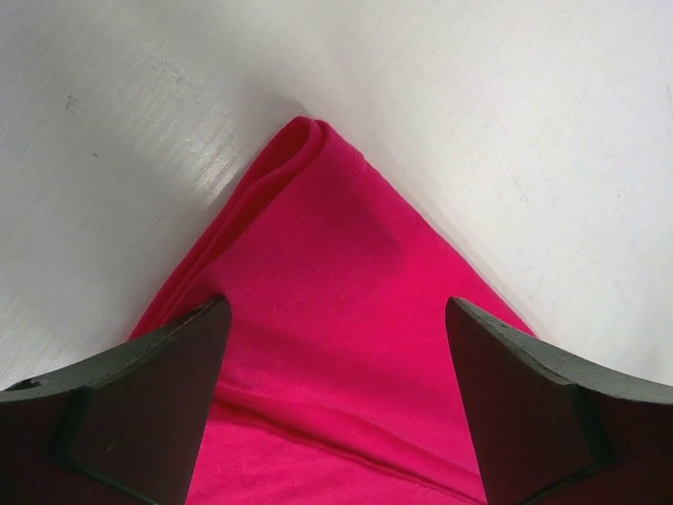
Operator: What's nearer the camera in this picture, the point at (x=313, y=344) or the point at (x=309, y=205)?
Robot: the point at (x=309, y=205)
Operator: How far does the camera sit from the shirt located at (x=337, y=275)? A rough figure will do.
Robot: ~16 cm
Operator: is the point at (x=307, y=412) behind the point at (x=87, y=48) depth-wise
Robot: yes
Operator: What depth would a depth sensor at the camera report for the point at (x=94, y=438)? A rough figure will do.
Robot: ~7 cm
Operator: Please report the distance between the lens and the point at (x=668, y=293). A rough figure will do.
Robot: ~32 cm
